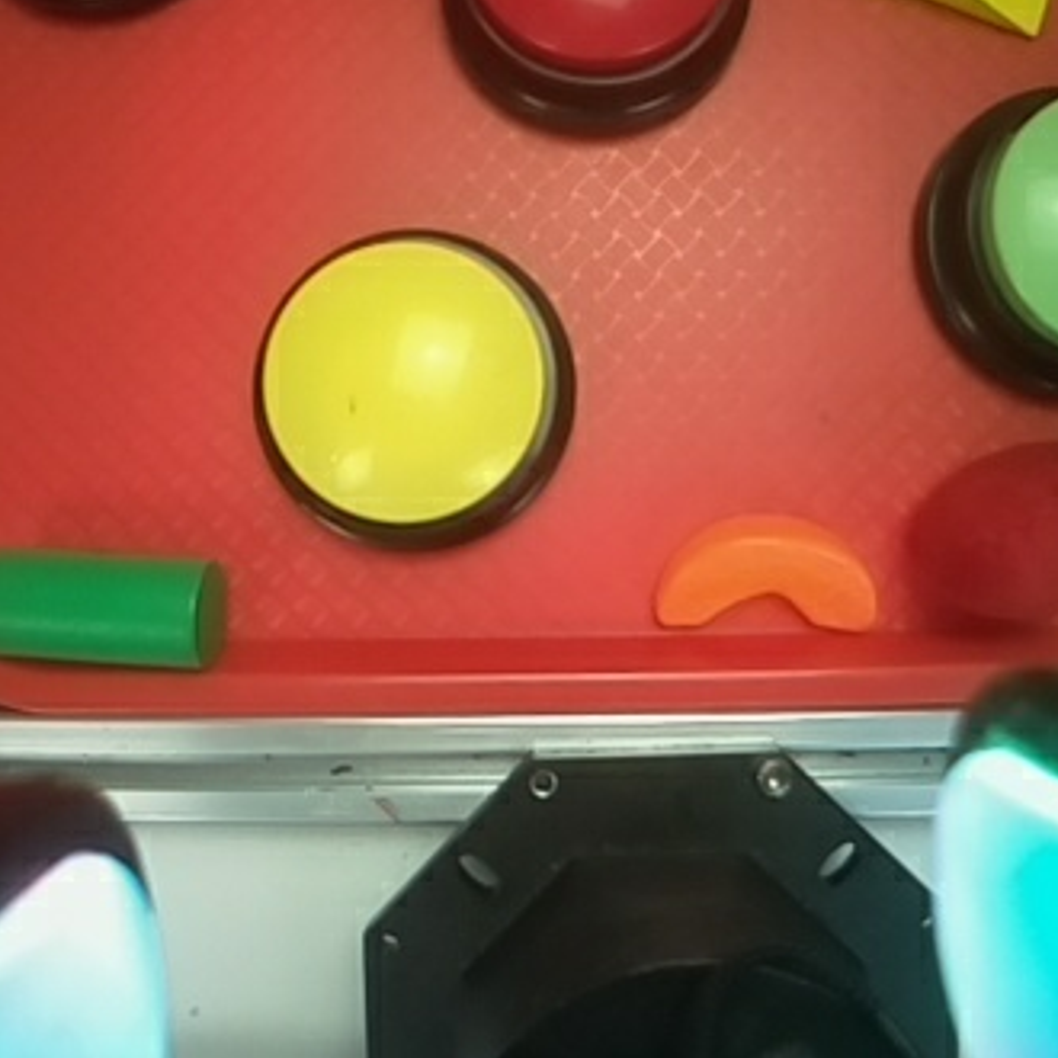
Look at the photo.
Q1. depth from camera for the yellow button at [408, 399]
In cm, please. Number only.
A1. 26.1

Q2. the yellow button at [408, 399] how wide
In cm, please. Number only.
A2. 7.7

